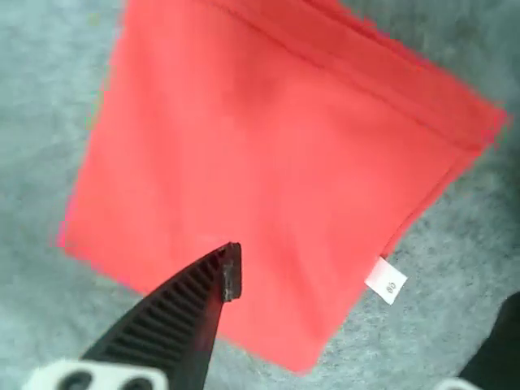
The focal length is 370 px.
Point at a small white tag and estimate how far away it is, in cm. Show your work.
Pixel: (387, 281)
Edges: (375, 293), (395, 269)
Size in the image = √((395 - 375)² + (293 - 269)²) = 31 px
Actual size ≈ 1.8 cm
Distance from the camera = focal length × actual size / size in the image = 370 × 1.8 / 31 = 21.5 cm
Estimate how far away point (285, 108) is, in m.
0.174
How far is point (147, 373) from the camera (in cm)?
7.2
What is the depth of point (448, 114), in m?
0.169
